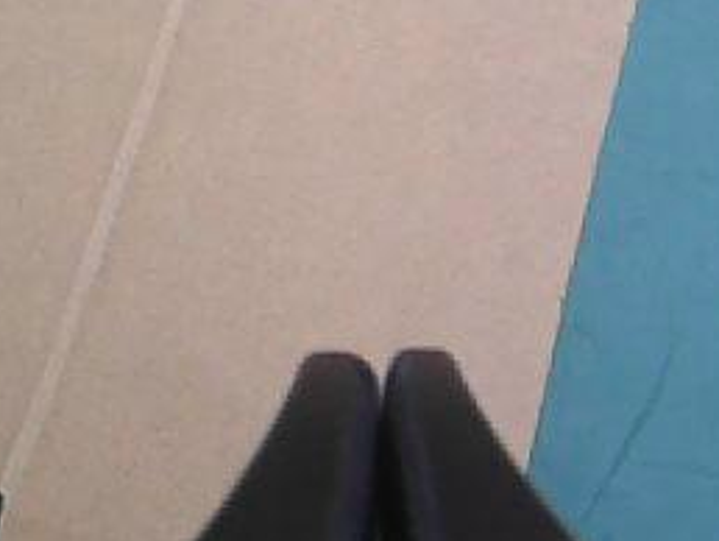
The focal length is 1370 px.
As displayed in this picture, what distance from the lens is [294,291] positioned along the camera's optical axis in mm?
295

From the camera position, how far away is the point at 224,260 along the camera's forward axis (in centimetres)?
29.4

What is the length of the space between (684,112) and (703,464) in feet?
0.248

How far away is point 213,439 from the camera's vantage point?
0.949ft

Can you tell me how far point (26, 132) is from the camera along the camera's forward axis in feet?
0.968

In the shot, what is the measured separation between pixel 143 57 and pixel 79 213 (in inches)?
1.46

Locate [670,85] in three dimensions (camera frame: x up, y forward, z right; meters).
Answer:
(0.041, 0.307, 0.070)

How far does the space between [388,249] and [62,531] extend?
0.087m

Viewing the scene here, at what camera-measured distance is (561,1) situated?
308 mm

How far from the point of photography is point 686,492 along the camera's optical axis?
0.967 feet

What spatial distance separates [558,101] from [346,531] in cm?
22.4

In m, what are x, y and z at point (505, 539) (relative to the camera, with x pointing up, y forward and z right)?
(-0.017, 0.090, 0.009)

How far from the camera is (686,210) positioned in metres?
0.303

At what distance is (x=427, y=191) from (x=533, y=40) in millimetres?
43

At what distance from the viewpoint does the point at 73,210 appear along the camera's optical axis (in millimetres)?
293

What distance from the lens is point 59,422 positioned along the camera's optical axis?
28.7 centimetres

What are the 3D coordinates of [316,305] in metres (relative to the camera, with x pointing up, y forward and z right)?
(-0.007, 0.295, -0.009)

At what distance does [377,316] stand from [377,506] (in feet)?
0.632
